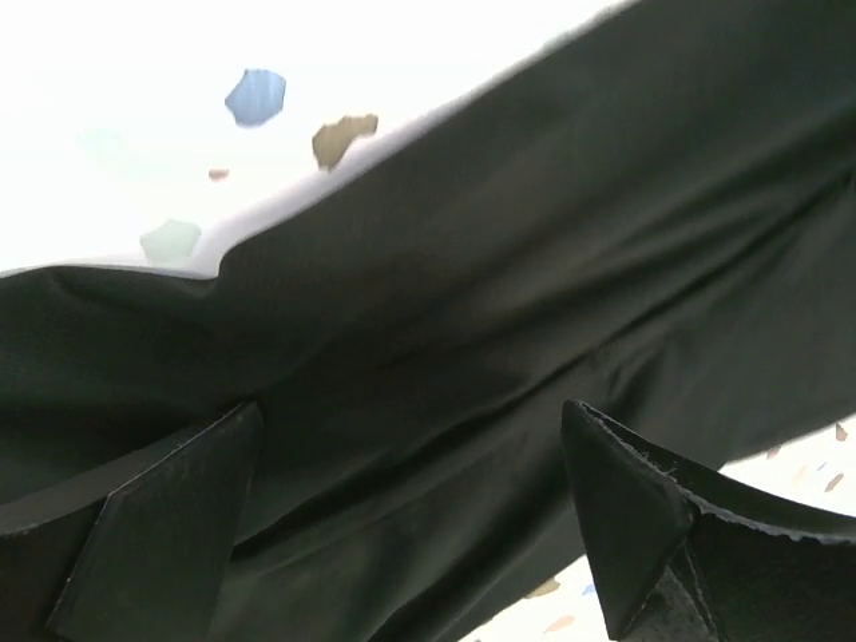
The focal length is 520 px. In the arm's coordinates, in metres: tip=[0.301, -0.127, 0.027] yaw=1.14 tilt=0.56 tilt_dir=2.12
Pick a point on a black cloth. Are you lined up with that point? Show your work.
Black cloth: pixel (622, 234)
Going straight down, the gripper lands at: (396, 392)
Offset right in the picture ≈ 0.075 m
Offset up in the picture ≈ 0.045 m
Picture right, in the arm's axes = (cos(yaw), sin(yaw)) = (cos(1.14), sin(1.14)) = (0.418, 0.909)
Picture up, in the arm's axes = (-sin(yaw), cos(yaw)) = (-0.909, 0.418)
Move = offset right × picture right + offset up × picture up = 0.075 × (0.418, 0.909) + 0.045 × (-0.909, 0.418) = (-0.010, 0.087) m
New position = tip + move = (0.301, -0.127) + (-0.010, 0.087) = (0.291, -0.040) m
Distance to move = √((-0.010)² + 0.087²) = 0.088 m
Lined up (within 0.02 m)? 0.088 ≥ 0.02, so no
